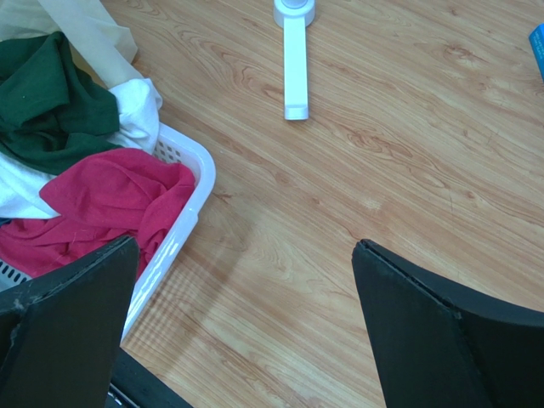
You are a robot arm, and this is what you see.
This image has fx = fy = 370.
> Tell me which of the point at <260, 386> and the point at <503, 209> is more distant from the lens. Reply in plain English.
I think the point at <503, 209>.
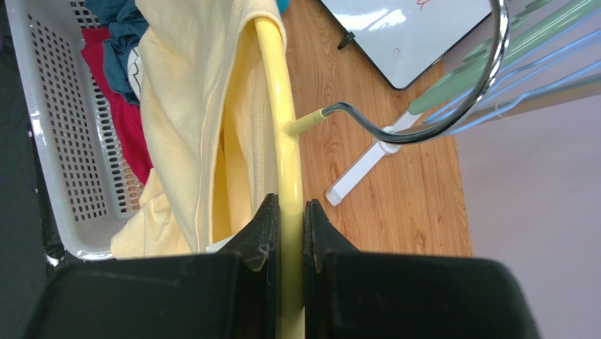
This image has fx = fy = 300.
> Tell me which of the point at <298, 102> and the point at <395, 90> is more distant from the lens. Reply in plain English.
I think the point at <395, 90>.
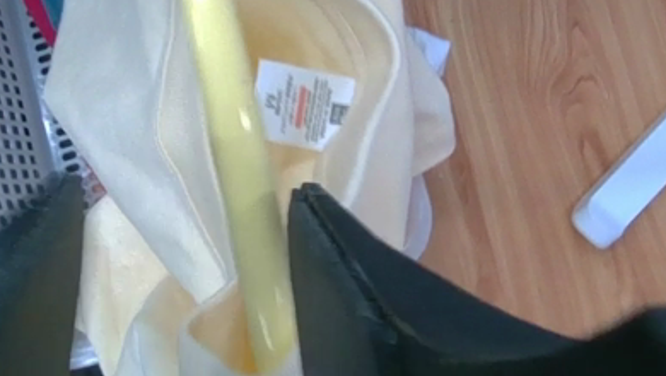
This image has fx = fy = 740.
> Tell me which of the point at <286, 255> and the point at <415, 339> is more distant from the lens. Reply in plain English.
I think the point at <286, 255>.
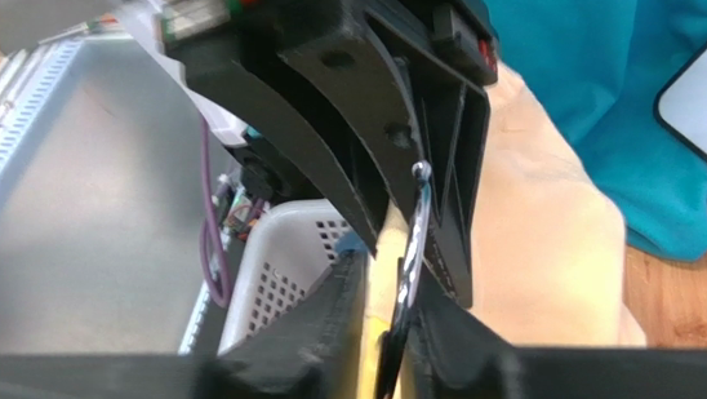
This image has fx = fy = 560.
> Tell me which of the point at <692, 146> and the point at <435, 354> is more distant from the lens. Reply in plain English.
I think the point at <692, 146>.
